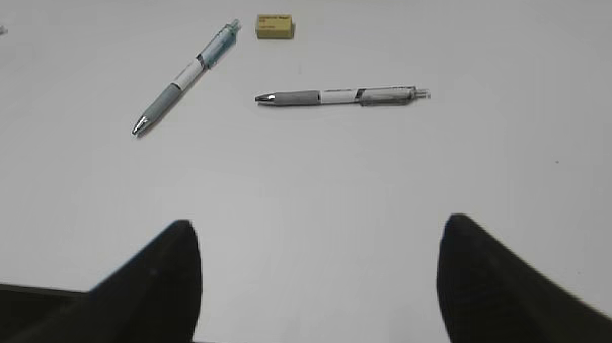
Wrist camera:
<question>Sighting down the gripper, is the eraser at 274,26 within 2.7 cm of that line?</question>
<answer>no</answer>
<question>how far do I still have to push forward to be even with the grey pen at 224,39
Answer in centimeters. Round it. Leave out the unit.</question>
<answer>36</answer>
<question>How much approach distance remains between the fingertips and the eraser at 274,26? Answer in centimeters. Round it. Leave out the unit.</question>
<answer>36</answer>
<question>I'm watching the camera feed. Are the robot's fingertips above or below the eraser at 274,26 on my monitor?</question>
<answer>below</answer>
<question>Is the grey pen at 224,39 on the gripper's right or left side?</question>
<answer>left</answer>
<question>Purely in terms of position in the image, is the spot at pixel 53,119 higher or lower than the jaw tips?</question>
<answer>higher</answer>
